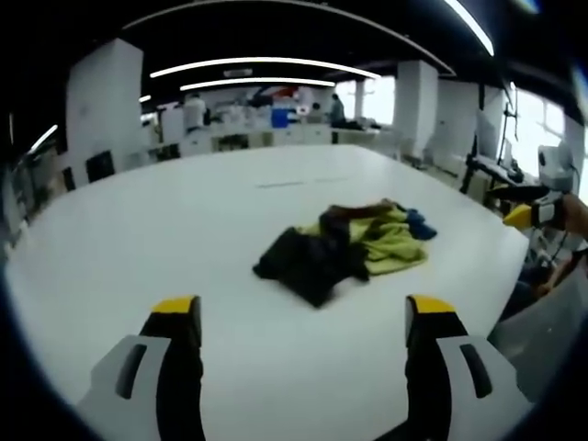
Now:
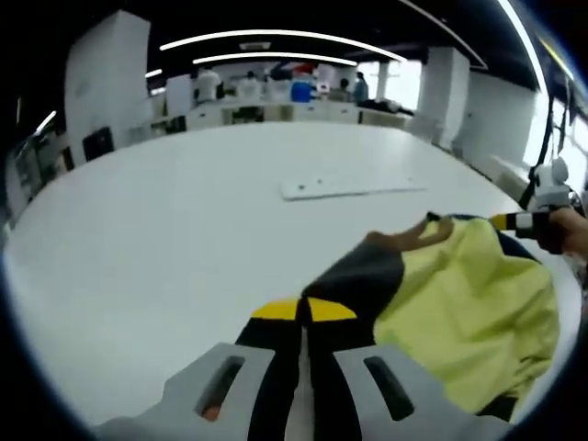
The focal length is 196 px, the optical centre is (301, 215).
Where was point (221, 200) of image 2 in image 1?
[226, 190]
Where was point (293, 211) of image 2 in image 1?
[261, 191]
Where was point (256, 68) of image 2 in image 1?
[240, 94]
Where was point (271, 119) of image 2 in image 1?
[254, 146]
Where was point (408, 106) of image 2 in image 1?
[382, 121]
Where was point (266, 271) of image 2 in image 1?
[247, 208]
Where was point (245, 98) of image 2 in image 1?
[231, 125]
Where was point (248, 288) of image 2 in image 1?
[240, 212]
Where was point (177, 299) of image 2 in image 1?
[211, 218]
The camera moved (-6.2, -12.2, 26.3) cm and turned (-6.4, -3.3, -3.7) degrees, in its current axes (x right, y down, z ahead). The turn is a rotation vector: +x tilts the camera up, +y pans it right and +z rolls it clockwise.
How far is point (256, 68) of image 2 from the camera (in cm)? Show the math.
Same point in image 1: (240, 94)
Lens distortion: too large to triangulate
Depth by eye ≈ 455.5 cm
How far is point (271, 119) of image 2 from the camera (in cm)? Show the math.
Same point in image 1: (254, 146)
Lens distortion: too large to triangulate
Depth by eye ≈ 380.2 cm
